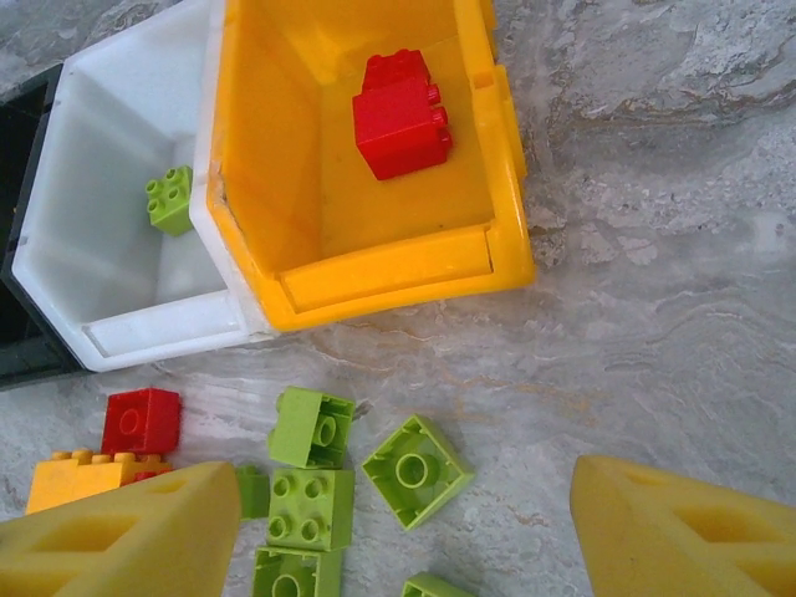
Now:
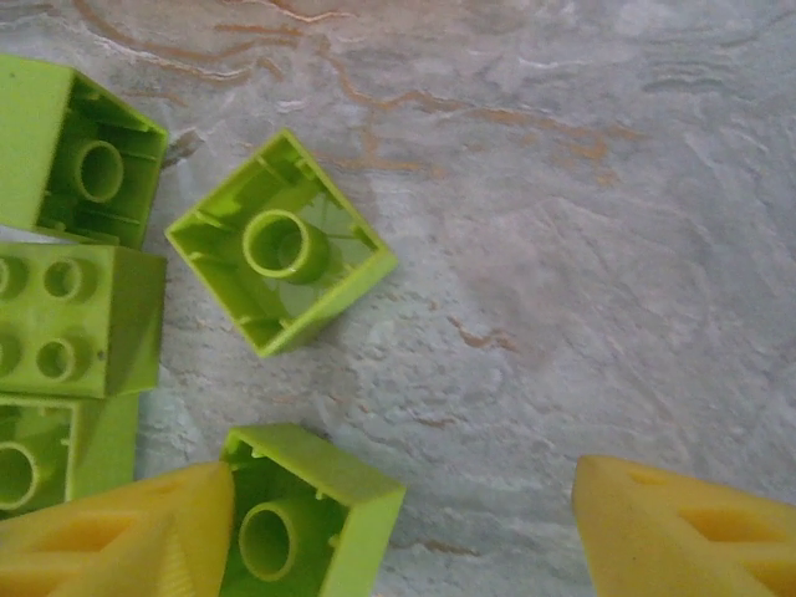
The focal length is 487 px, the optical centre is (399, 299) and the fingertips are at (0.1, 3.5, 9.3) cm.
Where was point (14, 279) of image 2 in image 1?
[290, 488]
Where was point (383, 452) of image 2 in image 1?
[476, 589]
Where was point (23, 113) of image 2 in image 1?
[302, 414]
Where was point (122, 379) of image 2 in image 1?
[337, 541]
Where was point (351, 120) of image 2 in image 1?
[448, 393]
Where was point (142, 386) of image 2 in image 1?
[344, 544]
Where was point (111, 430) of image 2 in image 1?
[331, 570]
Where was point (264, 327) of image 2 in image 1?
[407, 513]
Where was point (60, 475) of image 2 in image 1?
[310, 593]
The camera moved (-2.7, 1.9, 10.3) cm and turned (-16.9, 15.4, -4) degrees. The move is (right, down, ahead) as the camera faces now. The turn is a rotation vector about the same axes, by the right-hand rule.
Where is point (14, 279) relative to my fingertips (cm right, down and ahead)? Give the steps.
Same point in image 1: (290, 488)
Lens distortion: small
Corrected for the turn = (290, 488) rotated by (16.9, -15.4, 4) degrees = (143, 333)
Shift in x = 143 − 14 = 129 px
Pixels from centre = 143 − 399 = -256 px
Depth = (focal length × move right − pixels from centre × move ahead) / shift = (487 × (-2.7) − (-256) × 10.3) / 129 = (-1314.9 − (-2636.8)) / 129 = 1321.9 / 129 = 10.2 cm
Right of the camera ≈ -8.2 cm
Down from the camera ≈ -0.4 cm
Offset = (right, down, depth) − fingertips = (-8.2, -0.4, 10.2) − (0.1, 3.5, 9.3) = (-8.3, -3.9, 0.9) cm
Would the fingertips close on that exact spot? no
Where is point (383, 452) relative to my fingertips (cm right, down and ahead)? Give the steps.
Same point in image 1: (476, 589)
Lens distortion: small
Corrected for the turn = (476, 589) rotated by (16.9, -15.4, 4) degrees = (329, 418)
Shift in x = 329 − 383 = -54 px
Pixels from centre = 329 − 399 = -70 px
Depth = (focal length × move right − pixels from centre × move ahead) / shift = (487 × (-2.7) − (-70) × 10.3) / (-54) = (-1314.9 − (-721)) / (-54) = -593.9 / (-54) = 11.0 cm
Right of the camera = (x − centre x) × depth / focal length = (383 − 399) × 11.0 / 487 = -0.4 cm
Down from the camera = (y − centre y) × depth / focal length = (452 − 299) × 11.0 / 487 = 3.5 cm
Offset = (right, down, depth) − fingertips = (-0.4, 3.5, 11.0) − (0.1, 3.5, 9.3) = (-0.5, 0.0, 1.7) cm
Would the fingertips close on that exact spot? maybe
